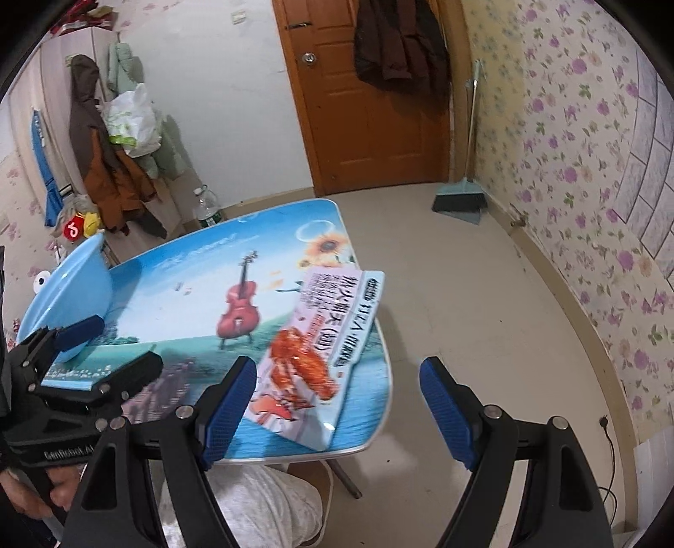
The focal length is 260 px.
[request] The flat snack packet at (319,354) is how far from the camera?
[reply] 18.6 cm
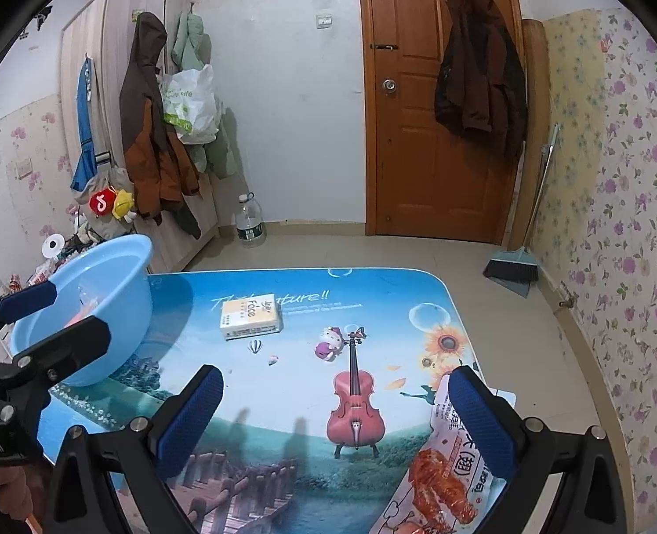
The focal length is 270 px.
[request] The bench at (290,394) is how far from the camera?
[reply] 21.9 cm
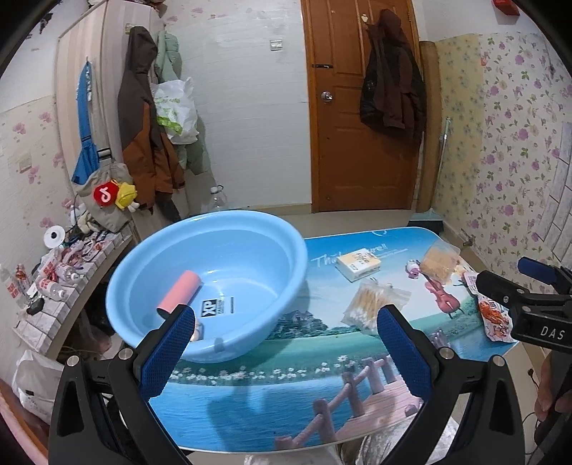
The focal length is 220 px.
[request] The yellow-white tissue pack at (358,264) is how far from the camera?
[reply] 33.3 cm
